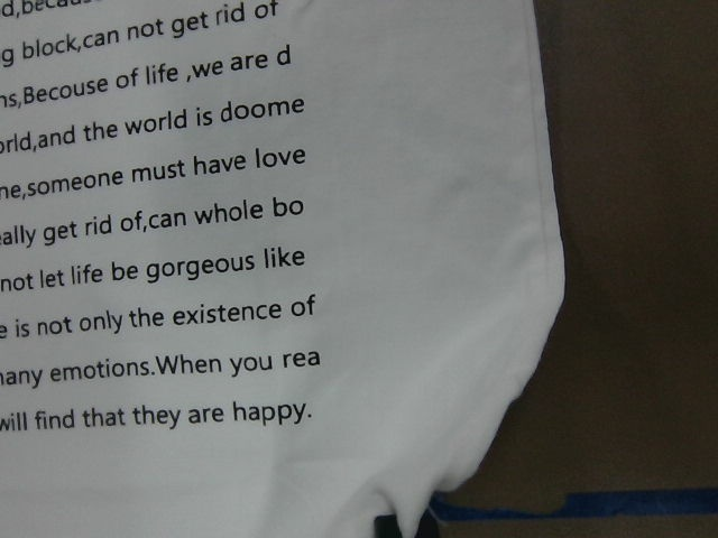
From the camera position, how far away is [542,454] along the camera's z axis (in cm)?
21.1

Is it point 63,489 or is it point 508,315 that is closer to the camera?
point 508,315

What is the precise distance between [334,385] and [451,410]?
5.0 cm

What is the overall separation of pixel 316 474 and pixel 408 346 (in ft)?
0.223

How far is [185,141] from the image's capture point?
23.4 cm

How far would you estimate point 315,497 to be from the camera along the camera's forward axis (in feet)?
0.727

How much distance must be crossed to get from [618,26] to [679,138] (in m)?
0.052

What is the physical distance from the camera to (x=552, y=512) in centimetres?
21.0

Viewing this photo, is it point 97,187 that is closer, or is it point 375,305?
point 375,305

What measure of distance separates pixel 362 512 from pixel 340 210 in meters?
0.127

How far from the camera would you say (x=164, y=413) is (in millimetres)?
232

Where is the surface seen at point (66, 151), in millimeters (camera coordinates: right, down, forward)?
(-138, -54, 243)

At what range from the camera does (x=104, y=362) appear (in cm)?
23.7

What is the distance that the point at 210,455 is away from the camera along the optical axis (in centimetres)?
22.9

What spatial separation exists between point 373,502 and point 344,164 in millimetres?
143

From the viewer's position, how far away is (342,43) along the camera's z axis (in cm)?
22.4

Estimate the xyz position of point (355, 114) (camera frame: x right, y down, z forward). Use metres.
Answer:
(-0.002, -0.066, 0.223)

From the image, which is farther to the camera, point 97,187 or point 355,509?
point 97,187

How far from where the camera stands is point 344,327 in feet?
0.725

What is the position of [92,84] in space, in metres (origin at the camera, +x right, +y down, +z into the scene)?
(-0.125, -0.085, 0.242)

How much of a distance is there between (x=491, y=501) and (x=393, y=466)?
0.043 meters
